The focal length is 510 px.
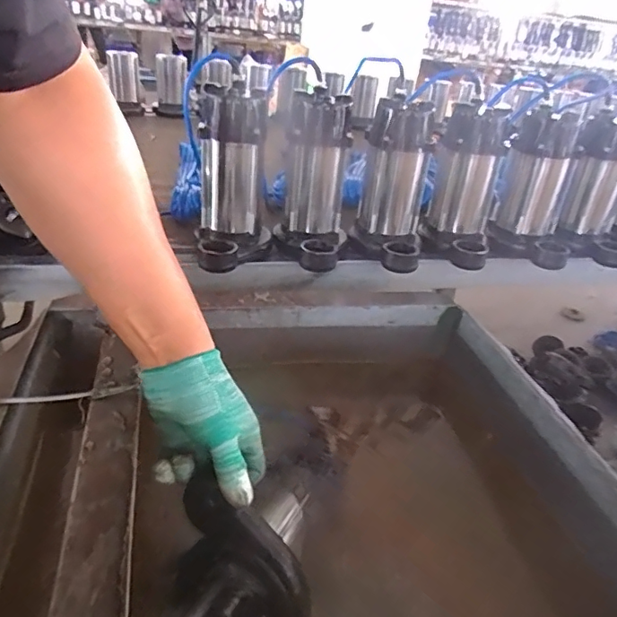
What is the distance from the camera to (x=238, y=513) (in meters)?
0.431

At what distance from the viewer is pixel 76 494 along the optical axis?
0.386 metres

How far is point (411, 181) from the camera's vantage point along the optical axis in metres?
0.780

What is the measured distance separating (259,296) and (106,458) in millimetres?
328

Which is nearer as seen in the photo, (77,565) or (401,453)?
(77,565)

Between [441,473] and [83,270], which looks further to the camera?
[441,473]

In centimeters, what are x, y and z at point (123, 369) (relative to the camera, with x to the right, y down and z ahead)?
(-19.1, 6.3, 52.2)

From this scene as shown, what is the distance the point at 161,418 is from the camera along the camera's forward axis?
0.442 meters

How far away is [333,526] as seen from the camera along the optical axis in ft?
1.919

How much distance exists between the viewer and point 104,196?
36.8 centimetres

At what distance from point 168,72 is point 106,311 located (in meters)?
1.355

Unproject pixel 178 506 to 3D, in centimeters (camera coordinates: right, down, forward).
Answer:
(-11.4, 17.4, 44.5)

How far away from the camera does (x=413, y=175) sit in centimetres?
77.5

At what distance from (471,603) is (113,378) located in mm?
440

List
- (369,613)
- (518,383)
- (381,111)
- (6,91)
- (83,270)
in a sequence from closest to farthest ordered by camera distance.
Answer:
(6,91) → (83,270) → (369,613) → (518,383) → (381,111)

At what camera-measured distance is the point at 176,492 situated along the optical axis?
44.7cm

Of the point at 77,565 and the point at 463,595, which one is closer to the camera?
the point at 77,565

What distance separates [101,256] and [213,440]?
0.555 ft

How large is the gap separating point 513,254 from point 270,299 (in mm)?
449

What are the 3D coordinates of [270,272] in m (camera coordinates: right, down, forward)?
(-0.059, -0.056, 0.781)

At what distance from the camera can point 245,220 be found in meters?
0.752

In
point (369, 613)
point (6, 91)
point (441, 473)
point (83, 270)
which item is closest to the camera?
point (6, 91)

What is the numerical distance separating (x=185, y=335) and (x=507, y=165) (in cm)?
68.5
